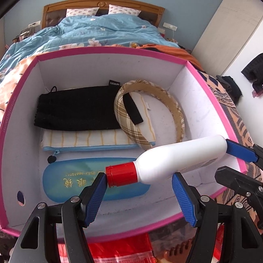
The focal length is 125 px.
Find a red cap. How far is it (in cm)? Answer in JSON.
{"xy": [121, 174], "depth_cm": 11.4}
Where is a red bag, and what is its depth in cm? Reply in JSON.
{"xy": [119, 248], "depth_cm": 11.2}
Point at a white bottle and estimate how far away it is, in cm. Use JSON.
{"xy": [182, 157], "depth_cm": 11.8}
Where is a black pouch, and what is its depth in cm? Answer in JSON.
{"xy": [78, 107], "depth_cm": 17.5}
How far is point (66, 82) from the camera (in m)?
0.19
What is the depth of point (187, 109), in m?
0.24
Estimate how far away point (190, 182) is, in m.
0.21
